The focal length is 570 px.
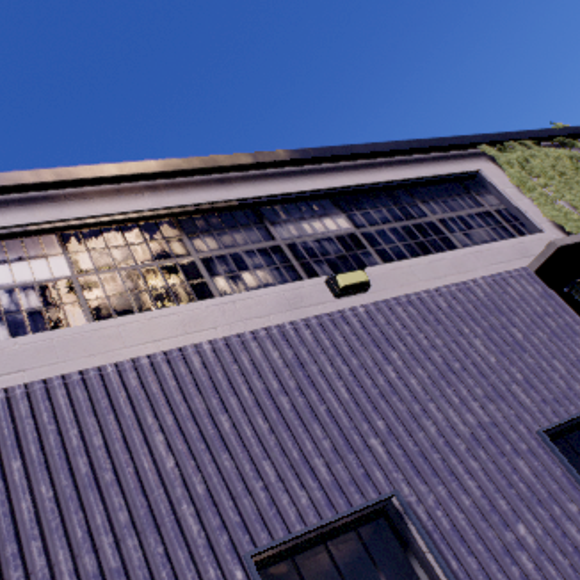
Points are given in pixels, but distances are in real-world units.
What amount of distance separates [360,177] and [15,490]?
20.9 feet

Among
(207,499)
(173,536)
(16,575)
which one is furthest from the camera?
(207,499)

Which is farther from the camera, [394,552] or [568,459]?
[568,459]

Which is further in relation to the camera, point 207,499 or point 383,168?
point 383,168

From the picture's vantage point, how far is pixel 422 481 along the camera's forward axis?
5.47 metres

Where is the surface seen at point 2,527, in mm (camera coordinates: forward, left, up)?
(3889, 2106, -1744)

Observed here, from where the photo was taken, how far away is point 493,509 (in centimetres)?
554

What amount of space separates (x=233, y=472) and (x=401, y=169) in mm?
5910

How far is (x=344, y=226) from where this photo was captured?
7.97m

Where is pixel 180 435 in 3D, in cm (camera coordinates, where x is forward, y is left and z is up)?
(489, 98, -127)

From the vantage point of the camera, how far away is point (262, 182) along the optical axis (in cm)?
781

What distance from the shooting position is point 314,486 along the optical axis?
16.5 ft

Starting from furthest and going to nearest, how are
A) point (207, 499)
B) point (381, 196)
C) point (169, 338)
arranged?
point (381, 196)
point (169, 338)
point (207, 499)

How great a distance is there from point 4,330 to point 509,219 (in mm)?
7586

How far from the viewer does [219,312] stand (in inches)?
236

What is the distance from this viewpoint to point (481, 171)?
9982 mm

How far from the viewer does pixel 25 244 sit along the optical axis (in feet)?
19.3

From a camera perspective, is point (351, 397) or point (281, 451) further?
point (351, 397)

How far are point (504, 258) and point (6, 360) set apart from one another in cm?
659

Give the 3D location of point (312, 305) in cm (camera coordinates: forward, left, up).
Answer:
(653, -21, -17)

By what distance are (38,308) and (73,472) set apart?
1.84 meters

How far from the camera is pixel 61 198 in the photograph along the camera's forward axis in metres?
6.32

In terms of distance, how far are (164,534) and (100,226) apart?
3621 mm
